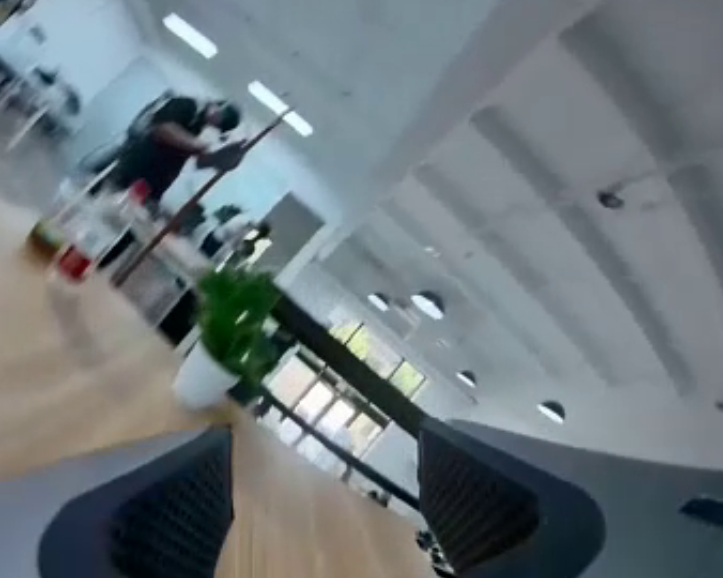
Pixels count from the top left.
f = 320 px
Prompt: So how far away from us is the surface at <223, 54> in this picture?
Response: The camera is 4.60 m from the surface at <223, 54>.

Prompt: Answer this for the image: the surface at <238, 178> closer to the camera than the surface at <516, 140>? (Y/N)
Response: N

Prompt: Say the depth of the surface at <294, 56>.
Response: Close to 4.05 m.

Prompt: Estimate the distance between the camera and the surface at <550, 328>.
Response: It's 5.20 m away.

